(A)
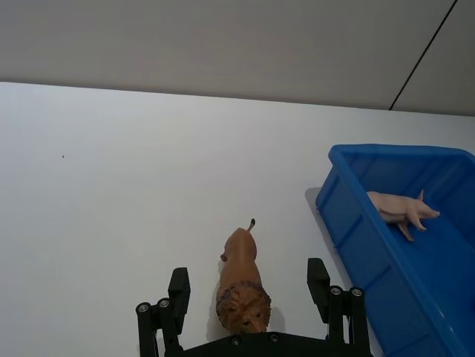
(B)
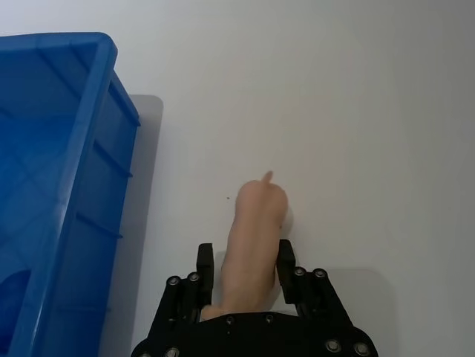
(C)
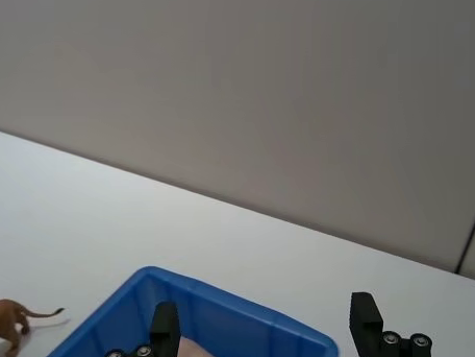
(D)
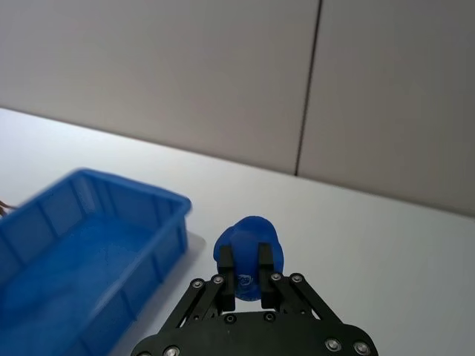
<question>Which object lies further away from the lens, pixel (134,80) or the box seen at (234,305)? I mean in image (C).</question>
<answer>pixel (134,80)</answer>
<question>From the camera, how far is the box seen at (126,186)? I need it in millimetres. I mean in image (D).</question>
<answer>362</answer>
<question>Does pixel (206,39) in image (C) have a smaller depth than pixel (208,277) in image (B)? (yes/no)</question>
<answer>no</answer>
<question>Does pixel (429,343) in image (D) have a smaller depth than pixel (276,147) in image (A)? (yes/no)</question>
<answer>yes</answer>
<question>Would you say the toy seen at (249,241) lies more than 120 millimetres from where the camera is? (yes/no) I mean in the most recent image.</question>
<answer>yes</answer>
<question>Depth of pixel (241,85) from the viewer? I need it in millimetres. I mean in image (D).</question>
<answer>461</answer>
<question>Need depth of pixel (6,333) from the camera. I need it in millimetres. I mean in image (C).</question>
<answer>350</answer>
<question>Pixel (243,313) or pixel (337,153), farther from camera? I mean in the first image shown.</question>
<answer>pixel (337,153)</answer>
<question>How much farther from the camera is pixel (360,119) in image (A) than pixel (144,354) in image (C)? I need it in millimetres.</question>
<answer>331</answer>
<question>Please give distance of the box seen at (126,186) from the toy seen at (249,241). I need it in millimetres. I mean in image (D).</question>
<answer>242</answer>
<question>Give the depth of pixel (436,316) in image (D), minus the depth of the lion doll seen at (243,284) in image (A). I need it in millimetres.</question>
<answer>122</answer>
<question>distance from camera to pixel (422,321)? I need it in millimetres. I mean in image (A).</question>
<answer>174</answer>
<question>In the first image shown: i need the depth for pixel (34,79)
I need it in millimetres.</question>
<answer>367</answer>
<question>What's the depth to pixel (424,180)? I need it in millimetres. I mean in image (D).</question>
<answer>417</answer>
